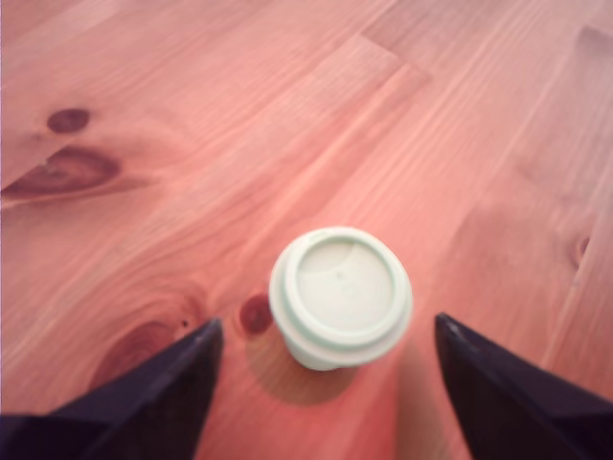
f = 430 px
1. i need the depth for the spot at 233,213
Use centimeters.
16.0 centimeters or so.
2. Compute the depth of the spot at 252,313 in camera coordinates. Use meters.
Estimated at 0.142 meters.
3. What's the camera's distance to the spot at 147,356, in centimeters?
About 13.1 centimeters.
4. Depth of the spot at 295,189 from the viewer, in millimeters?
169 millimeters.
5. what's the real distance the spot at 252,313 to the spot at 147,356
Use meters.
Roughly 0.034 meters in a straight line.
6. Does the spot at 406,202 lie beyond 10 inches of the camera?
No
